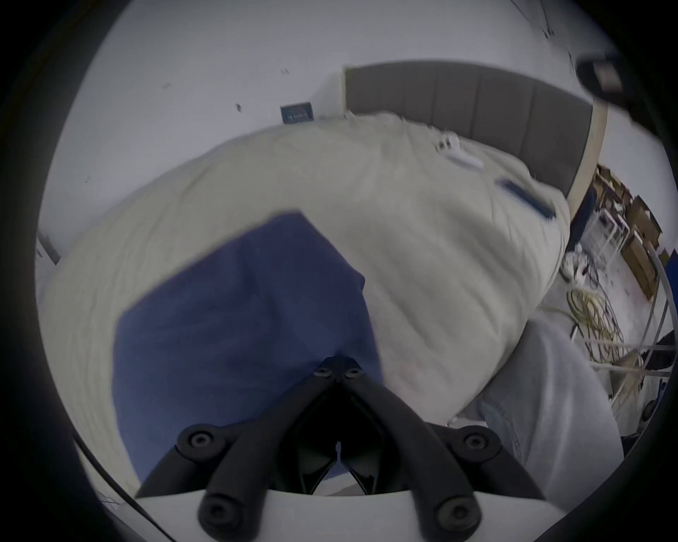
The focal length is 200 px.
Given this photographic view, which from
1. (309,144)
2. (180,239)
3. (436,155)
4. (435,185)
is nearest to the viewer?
(180,239)

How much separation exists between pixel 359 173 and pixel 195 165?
28.36 inches

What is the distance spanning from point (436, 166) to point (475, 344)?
364 millimetres

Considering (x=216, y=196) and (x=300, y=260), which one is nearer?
(x=300, y=260)

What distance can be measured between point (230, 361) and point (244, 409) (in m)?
0.040

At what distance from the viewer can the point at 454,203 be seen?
25.9cm

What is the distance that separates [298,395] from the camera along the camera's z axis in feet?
0.236

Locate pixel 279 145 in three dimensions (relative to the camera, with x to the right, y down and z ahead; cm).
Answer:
(-19.1, -39.9, 53.1)

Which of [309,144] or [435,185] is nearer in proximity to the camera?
[435,185]

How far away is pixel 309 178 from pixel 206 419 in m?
0.365

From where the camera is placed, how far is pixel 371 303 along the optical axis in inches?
6.54

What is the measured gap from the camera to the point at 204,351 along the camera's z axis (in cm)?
13.7

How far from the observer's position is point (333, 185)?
0.304m

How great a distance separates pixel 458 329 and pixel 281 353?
0.144m

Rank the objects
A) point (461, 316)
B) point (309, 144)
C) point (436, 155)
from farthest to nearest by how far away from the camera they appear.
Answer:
point (309, 144) > point (436, 155) > point (461, 316)

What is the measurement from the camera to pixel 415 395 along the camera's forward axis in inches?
4.80

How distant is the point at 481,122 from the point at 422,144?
0.671 feet

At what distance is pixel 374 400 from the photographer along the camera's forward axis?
2.67 inches

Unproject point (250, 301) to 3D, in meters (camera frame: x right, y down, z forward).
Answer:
(-0.080, 0.027, 0.168)

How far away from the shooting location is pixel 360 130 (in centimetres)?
56.8

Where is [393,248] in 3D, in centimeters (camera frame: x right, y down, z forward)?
(5.6, -2.4, 20.4)

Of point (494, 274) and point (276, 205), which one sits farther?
point (276, 205)

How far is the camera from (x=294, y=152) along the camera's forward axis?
448 millimetres
